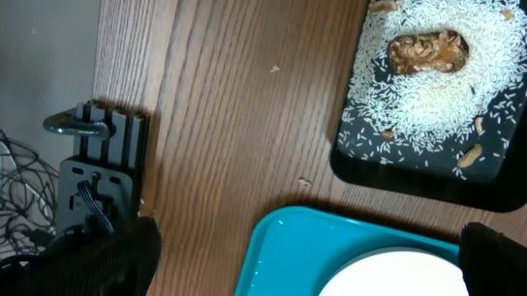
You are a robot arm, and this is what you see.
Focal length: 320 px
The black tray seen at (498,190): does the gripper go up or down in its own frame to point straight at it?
down
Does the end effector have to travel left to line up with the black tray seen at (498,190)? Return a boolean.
False
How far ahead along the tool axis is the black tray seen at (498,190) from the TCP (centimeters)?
17.8
